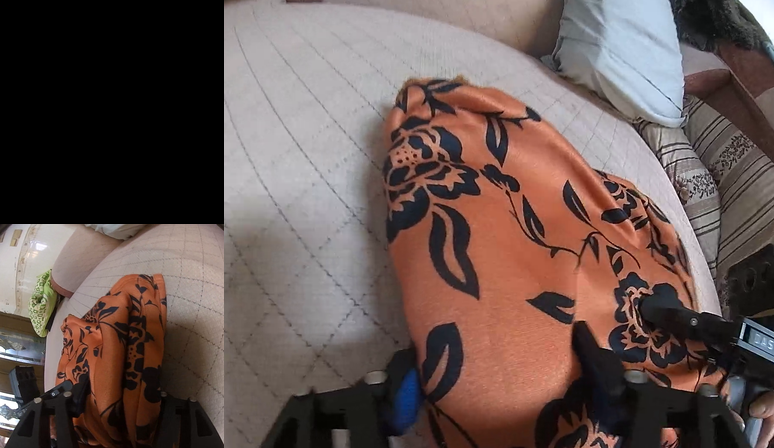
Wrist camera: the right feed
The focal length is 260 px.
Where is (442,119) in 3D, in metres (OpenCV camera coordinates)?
(-0.031, -0.060, 0.138)

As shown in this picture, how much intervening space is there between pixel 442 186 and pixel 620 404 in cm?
10.5

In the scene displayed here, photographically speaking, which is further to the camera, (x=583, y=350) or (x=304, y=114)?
(x=304, y=114)

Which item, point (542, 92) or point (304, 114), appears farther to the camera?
point (542, 92)

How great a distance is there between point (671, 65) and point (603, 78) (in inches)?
9.32

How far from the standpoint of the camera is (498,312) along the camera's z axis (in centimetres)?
8.4

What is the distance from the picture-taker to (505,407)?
0.067 m

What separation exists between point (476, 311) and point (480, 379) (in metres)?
0.023

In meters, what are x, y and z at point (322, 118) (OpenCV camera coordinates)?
(-0.129, -0.083, 0.152)

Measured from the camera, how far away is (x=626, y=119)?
50.6 centimetres

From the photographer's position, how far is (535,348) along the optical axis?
81mm

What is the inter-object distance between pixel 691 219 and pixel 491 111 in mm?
525

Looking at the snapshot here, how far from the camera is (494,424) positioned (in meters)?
0.065

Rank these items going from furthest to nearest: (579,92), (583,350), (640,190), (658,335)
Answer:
(579,92) > (640,190) > (658,335) > (583,350)

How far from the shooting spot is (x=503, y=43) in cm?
40.3

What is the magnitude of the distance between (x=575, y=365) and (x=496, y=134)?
121 millimetres

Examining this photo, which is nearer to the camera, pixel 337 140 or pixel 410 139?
pixel 410 139

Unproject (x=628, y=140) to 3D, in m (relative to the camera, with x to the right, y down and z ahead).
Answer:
(0.240, -0.163, 0.436)

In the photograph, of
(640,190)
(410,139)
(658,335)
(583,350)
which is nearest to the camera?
(583,350)

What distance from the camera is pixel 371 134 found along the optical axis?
0.168m

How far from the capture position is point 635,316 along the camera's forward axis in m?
0.152

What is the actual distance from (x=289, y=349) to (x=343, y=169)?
0.363 ft

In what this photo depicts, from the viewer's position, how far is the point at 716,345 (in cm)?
11.1
